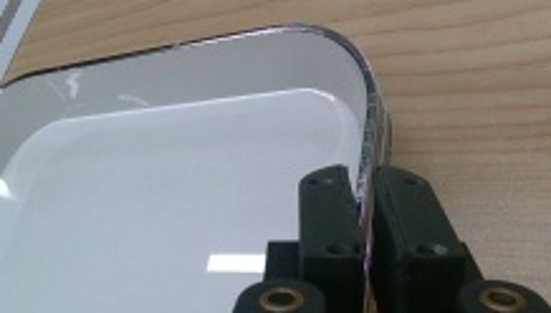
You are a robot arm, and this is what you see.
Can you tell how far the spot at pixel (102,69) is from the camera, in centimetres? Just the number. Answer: 17.9
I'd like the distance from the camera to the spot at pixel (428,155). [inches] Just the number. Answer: 5.7
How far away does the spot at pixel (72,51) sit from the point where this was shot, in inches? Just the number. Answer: 9.6
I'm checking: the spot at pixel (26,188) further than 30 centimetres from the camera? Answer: no
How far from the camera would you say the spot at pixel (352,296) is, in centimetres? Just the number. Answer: 7.4
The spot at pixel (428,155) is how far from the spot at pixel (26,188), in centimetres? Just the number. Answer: 13.8
